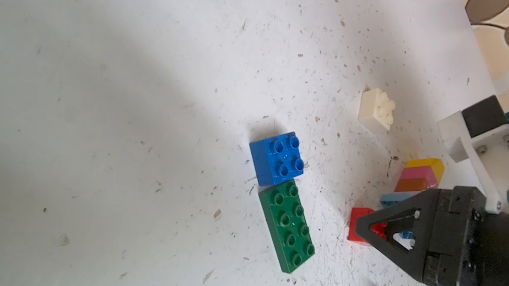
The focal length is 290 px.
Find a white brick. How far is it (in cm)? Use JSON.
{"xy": [378, 109], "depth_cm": 29.6}
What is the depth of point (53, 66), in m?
0.145
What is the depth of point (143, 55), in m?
0.173
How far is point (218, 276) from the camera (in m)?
0.198
